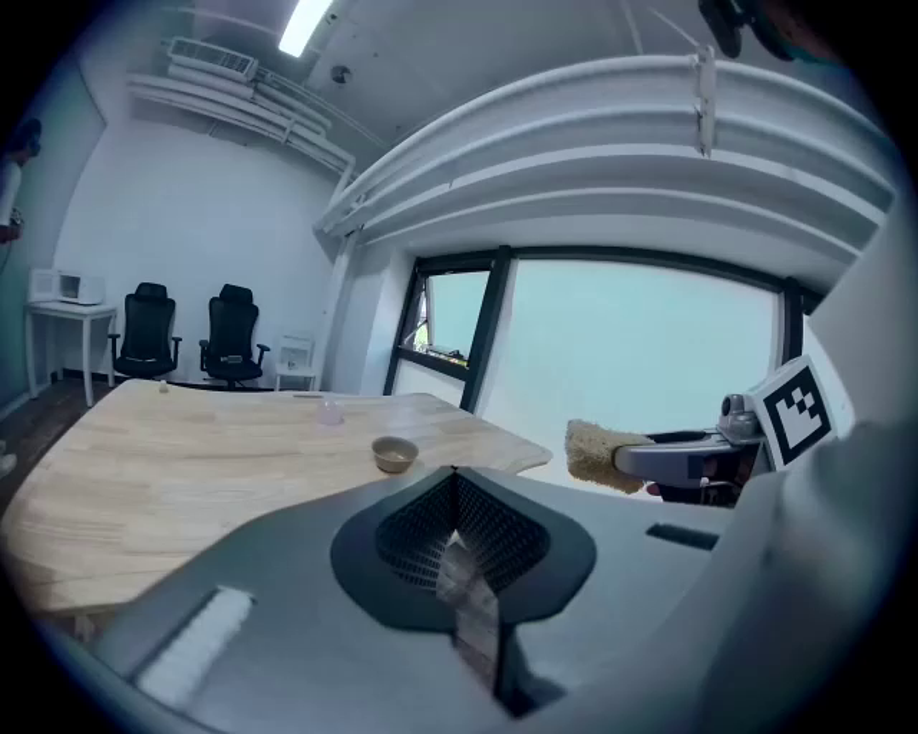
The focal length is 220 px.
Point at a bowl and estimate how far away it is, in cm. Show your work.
Pixel: (396, 453)
Opposite edges: (373, 455), (418, 455)
Size in pixels = 418 - 373 = 45 px
Physical size ~ 11.4 cm
Depth = focal length * physical size / size in pixels = 220 * 11.4 / 45 = 55.7 cm
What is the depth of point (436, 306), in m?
2.063
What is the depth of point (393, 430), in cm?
68.1
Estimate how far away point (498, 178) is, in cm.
99.1
